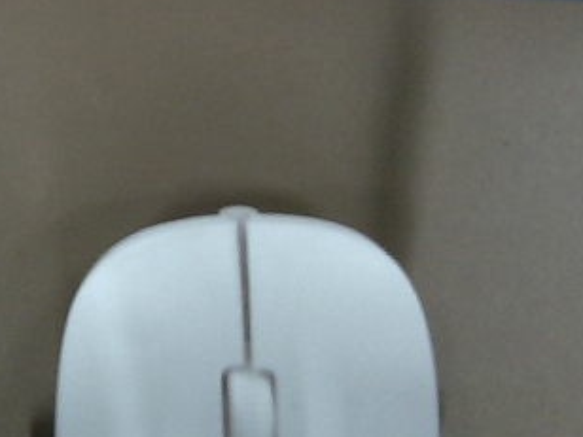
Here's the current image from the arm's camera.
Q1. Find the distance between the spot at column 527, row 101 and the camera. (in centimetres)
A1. Close to 14.2 cm.

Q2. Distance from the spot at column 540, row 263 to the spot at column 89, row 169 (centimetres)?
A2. My estimate is 7.5 cm.

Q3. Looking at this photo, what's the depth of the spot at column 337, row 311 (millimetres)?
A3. Roughly 128 mm from the viewpoint.

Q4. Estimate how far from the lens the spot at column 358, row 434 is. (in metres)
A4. It's roughly 0.131 m from the lens.

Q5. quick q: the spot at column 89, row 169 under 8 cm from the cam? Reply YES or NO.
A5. NO

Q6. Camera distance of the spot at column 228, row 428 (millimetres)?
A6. Maybe 127 mm.

